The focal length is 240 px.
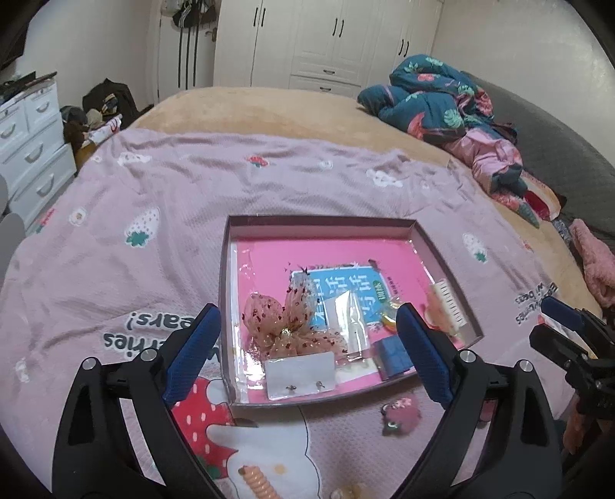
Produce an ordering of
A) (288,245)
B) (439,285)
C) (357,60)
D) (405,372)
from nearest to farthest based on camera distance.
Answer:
1. (405,372)
2. (439,285)
3. (288,245)
4. (357,60)

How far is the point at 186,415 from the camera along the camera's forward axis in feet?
0.494

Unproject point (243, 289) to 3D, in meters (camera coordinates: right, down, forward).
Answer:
(-0.074, 0.052, 0.263)

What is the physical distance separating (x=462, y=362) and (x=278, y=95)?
1389 millimetres

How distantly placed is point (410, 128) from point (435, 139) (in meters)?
0.137

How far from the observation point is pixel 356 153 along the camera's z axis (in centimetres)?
56.7

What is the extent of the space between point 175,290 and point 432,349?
24.9 cm

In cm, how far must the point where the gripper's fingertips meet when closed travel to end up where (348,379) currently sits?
13.4

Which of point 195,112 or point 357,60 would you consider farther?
point 357,60

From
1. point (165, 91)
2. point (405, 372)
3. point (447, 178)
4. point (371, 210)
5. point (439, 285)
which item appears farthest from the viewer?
point (165, 91)

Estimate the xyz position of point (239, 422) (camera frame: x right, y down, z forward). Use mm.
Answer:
(-60, 160, 161)

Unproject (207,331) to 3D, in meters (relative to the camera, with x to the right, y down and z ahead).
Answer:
(-0.044, 0.038, 0.093)

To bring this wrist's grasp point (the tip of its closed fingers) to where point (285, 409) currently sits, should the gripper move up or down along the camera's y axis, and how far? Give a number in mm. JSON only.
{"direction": "down", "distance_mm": 118}

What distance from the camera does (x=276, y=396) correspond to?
0.559 ft

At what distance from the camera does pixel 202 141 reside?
48.8 centimetres

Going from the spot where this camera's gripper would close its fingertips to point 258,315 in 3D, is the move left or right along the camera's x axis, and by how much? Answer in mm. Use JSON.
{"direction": "left", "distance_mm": 43}

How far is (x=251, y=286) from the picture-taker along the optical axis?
0.879 feet

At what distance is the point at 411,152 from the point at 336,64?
6.390 ft

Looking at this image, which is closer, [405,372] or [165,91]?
[405,372]

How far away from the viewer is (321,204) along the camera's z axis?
15.28 inches

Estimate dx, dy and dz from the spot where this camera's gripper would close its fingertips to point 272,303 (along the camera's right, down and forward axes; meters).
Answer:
(-0.032, 0.020, 0.085)

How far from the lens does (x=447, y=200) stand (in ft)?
1.672

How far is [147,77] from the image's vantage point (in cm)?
189.5

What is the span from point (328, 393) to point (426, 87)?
1360 millimetres

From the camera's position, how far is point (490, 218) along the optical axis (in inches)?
19.95

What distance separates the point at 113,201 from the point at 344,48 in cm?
257.9
